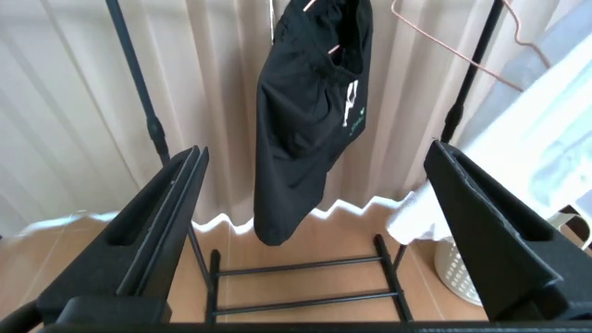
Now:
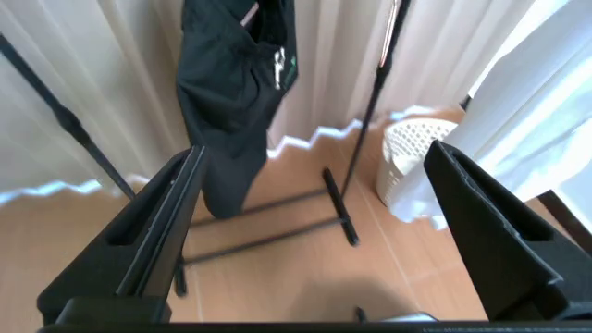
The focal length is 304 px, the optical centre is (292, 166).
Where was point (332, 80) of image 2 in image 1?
[391, 146]
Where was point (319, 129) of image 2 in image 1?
[374, 198]
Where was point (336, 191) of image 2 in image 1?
[388, 260]
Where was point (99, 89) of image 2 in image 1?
[181, 124]
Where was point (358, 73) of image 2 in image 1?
[419, 140]
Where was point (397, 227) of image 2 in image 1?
[459, 314]
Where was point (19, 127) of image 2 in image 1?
[107, 152]
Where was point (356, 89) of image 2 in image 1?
[415, 157]
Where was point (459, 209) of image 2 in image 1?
on the gripper
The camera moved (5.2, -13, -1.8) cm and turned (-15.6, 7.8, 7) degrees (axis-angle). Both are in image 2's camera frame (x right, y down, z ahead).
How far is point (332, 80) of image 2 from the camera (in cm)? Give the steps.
Match in image 1: (391, 146)
Lens distortion: small
Without the rotation = (391, 146) rotated by (15.6, -7.8, -7) degrees = (343, 51)
Disparity in y = 51 - 80 = -29 px
Pixels from centre = 51 - 166 = -115 px
Depth = (focal length × move down - pixels from centre × move ahead) / disparity = (304 × (-13) - (-115) × (-1.8)) / (-29) = (-3952 - 207) / (-29) = -4159 / (-29) = 143.4 cm
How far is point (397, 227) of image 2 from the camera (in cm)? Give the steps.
Match in image 1: (459, 314)
Lens distortion: small
Without the rotation = (459, 314) rotated by (15.6, -7.8, -7) degrees = (408, 200)
Disparity in y = 200 - 227 = -27 px
Pixels from centre = 200 - 166 = 34 px
Depth = (focal length × move down - pixels from centre × move ahead) / disparity = (304 × (-13) - 34 × (-1.8)) / (-27) = (-3952 - (-61.2)) / (-27) = -3890.8 / (-27) = 144.1 cm
